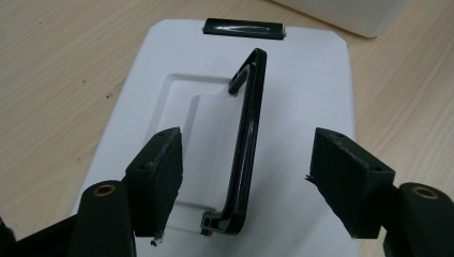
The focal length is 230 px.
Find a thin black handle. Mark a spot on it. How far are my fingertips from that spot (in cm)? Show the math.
Where the fingertips would meet: at (246, 144), depth ≈ 11.4 cm
Thin black handle: at (224, 222), depth ≈ 10.8 cm
Forward = object depth − fingertip depth = 10.8 − 11.4 = -0.6 cm
Right of the fingertips ≈ -1.1 cm
Down from the fingertips ≈ 3.6 cm
Distance = √(forward² + right² + down²) = √((-0.6)² + (-1.1)² + 3.6²) = 3.8 cm
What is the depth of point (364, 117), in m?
0.189
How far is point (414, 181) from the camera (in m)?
0.167
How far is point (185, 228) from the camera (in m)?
0.142
